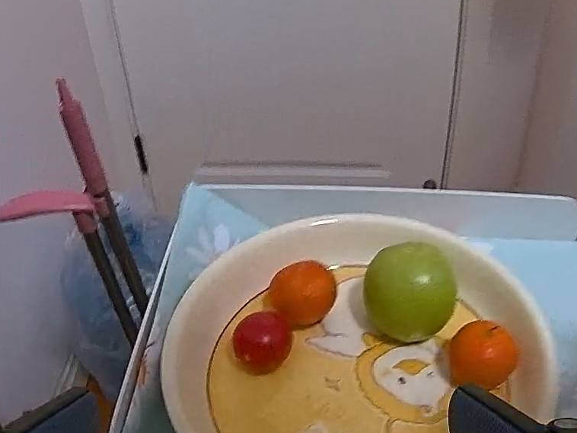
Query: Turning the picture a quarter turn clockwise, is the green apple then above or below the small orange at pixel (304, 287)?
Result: Below.
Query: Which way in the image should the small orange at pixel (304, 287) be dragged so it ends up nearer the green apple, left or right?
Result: Right.
